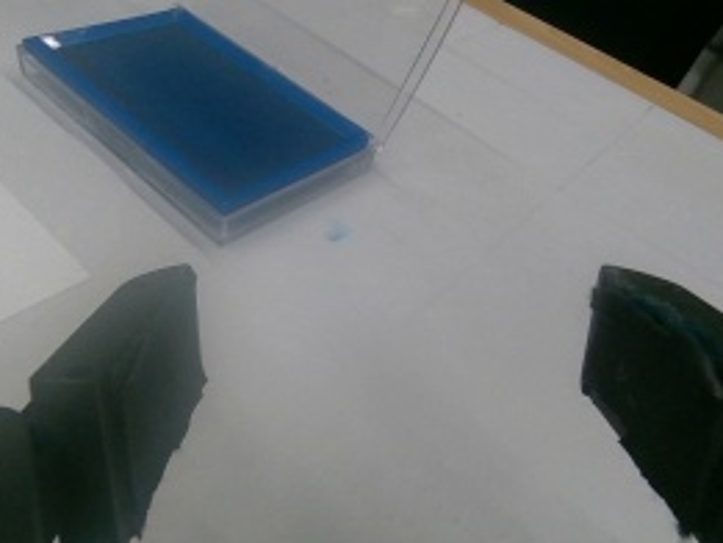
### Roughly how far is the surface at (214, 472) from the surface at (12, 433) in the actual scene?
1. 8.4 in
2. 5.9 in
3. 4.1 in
3. 4.1 in

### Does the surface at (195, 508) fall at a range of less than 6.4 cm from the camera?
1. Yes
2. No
2. No

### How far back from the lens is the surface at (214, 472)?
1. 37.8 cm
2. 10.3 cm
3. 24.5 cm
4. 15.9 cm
4. 15.9 cm

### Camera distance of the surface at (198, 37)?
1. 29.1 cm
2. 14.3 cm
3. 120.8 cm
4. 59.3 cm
1. 29.1 cm

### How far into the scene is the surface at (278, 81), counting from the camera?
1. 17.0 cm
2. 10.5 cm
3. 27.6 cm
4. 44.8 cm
3. 27.6 cm

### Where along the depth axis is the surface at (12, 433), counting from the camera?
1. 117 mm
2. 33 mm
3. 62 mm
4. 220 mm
3. 62 mm

